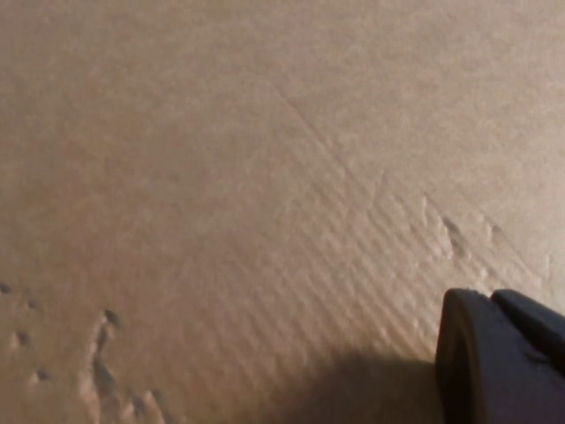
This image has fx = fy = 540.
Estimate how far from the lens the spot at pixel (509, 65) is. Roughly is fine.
7 in

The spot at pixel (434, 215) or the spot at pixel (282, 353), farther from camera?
the spot at pixel (434, 215)

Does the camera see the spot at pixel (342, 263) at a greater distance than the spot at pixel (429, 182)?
nope

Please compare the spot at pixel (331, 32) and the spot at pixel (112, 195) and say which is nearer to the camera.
the spot at pixel (112, 195)

